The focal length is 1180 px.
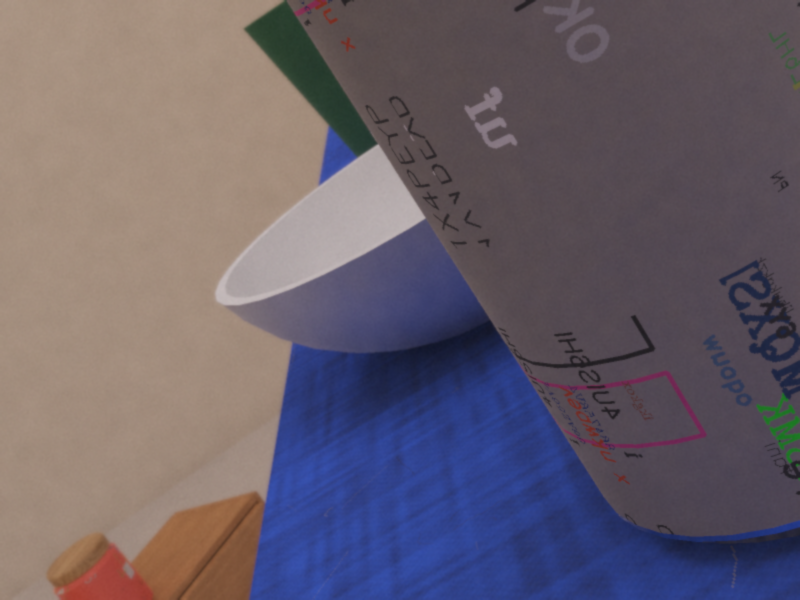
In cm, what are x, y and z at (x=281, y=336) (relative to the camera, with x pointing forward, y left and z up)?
(28.4, 2.8, -0.9)

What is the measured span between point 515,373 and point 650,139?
0.125 m

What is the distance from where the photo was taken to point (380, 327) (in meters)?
0.266

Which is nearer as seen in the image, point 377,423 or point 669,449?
point 669,449

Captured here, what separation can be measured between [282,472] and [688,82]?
173 millimetres

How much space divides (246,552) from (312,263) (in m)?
1.107

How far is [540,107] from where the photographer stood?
12.9 cm

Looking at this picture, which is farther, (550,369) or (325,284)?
(325,284)

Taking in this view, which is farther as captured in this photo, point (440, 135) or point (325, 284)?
point (325, 284)

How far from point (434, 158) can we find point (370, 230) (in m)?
0.209

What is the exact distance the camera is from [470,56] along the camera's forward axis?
0.425 ft

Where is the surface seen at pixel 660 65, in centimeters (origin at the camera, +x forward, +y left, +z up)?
(12.5, -2.8, 2.5)

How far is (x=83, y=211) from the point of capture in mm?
3075

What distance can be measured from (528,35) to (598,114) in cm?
1.1

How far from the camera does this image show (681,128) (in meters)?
0.128

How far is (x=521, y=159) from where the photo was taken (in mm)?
134

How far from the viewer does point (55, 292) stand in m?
3.097

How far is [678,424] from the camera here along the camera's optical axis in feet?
0.472

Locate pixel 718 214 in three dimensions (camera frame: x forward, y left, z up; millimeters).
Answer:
(131, -35, 9)

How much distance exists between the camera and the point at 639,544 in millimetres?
169
